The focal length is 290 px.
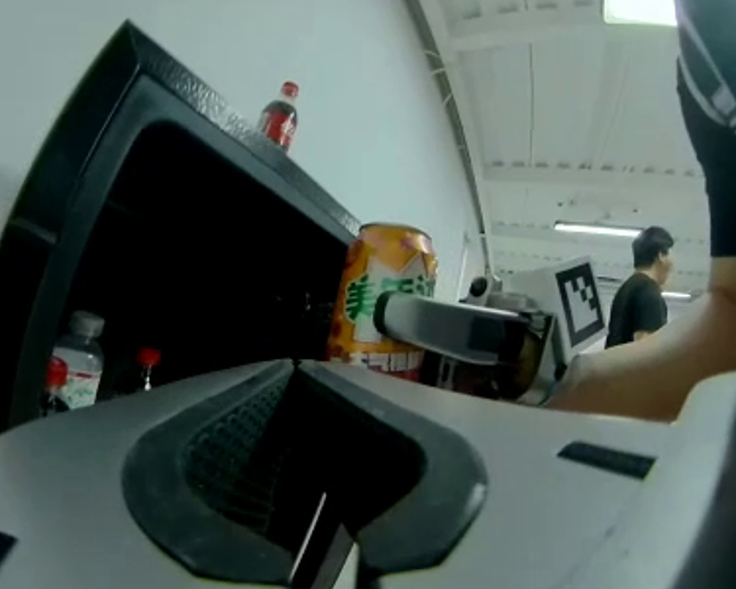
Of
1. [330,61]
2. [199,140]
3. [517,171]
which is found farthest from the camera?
[517,171]

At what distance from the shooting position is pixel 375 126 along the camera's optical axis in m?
1.178

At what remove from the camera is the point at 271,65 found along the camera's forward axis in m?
0.596

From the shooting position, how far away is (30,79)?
0.558ft

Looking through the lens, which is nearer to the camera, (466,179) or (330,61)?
(330,61)

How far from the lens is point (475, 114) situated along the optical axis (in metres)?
2.380

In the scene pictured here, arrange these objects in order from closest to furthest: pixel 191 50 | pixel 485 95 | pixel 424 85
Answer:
pixel 191 50 → pixel 424 85 → pixel 485 95

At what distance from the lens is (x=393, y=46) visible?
1210 millimetres

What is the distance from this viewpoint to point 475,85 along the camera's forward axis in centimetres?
203.4

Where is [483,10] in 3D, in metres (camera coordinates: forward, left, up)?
(1.361, -0.872, 1.689)

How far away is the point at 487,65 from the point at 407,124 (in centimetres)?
105.7

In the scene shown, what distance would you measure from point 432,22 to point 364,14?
729 millimetres

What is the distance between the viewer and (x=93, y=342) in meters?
0.245

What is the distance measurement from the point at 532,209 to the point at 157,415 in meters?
4.606

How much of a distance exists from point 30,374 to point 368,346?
0.168m

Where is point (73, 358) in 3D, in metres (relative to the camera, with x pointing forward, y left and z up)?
(0.221, 0.298, -0.089)

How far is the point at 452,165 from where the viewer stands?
8.599 feet

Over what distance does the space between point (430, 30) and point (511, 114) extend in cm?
122.3

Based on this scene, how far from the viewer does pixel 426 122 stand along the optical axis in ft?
5.920

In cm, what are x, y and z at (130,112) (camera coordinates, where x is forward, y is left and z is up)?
(8.7, 10.4, 7.9)

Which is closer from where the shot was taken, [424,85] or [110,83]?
[110,83]

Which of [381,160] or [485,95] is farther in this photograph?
[485,95]

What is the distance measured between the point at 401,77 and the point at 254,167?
1.604 m
